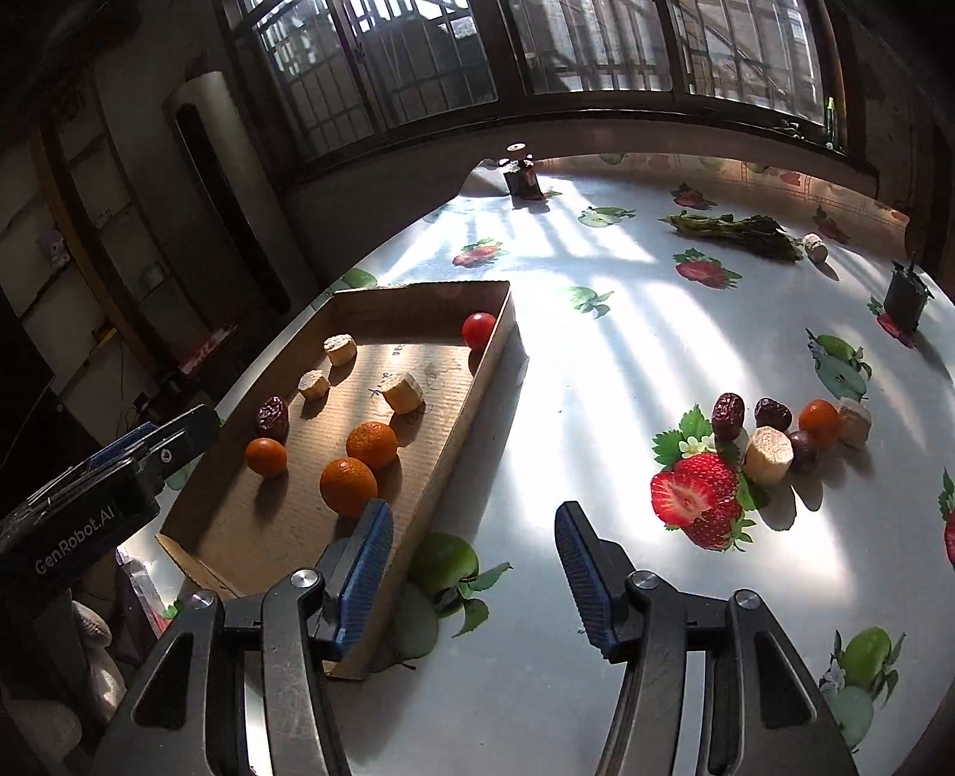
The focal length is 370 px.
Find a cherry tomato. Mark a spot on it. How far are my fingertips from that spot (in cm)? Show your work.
Where the fingertips would meet: pixel (475, 513), depth ≈ 12.9 cm
Cherry tomato: pixel (478, 324), depth ≈ 27.6 cm
Forward = object depth - fingertip depth = 27.6 - 12.9 = 14.7 cm
Right of the fingertips ≈ 0.4 cm
Down from the fingertips ≈ -10.4 cm
Total distance = √(forward² + right² + down²) = √(14.7² + 0.4² + (-10.4)²) = 18.0 cm
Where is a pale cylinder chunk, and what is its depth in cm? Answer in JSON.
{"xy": [767, 459], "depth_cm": 14.6}
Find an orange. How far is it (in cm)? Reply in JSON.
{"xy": [346, 483], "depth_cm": 19.9}
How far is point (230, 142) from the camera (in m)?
1.111
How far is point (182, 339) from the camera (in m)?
1.449
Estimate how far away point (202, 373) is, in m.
1.159
